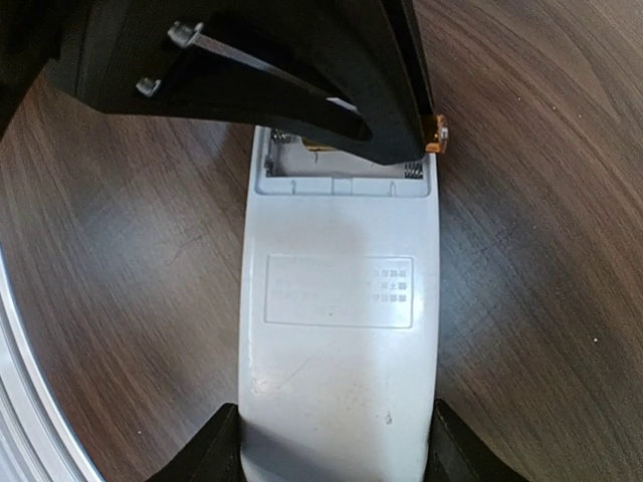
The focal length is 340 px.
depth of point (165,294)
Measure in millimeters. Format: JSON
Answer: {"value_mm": 109}
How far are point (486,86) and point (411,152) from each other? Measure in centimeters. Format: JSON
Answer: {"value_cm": 6.1}
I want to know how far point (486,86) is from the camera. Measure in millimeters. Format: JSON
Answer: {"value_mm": 109}
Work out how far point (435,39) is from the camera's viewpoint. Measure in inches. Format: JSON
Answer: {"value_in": 4.5}
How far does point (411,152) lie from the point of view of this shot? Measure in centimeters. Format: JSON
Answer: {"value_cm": 7.9}
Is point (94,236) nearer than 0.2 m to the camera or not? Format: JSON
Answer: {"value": true}
